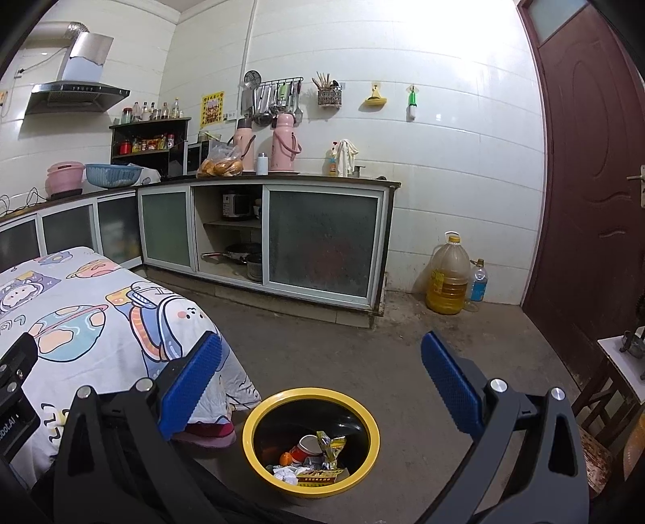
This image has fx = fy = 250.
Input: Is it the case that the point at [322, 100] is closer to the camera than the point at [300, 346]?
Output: no
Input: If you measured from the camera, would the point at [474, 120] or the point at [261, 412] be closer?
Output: Closer: the point at [261, 412]
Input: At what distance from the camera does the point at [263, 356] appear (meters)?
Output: 1.01 m from the camera.
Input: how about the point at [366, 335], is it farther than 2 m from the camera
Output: no
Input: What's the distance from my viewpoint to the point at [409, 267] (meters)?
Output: The camera is 1.66 m from the point at [409, 267].
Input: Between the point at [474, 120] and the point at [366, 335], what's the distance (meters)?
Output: 1.55 m or so.
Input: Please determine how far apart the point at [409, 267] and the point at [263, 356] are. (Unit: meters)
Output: It's about 1.15 m.
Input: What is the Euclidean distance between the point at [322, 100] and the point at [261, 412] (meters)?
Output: Somewhere around 1.71 m.
